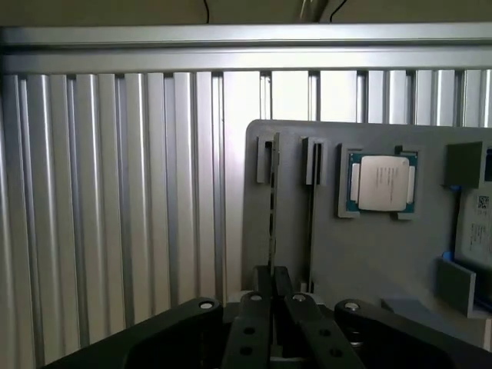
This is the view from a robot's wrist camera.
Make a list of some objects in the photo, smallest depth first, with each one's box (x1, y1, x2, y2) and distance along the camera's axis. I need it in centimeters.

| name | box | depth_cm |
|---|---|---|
| silver computer processor | [357, 155, 410, 211] | 22.9 |
| gray plastic tray | [242, 121, 492, 306] | 24.6 |

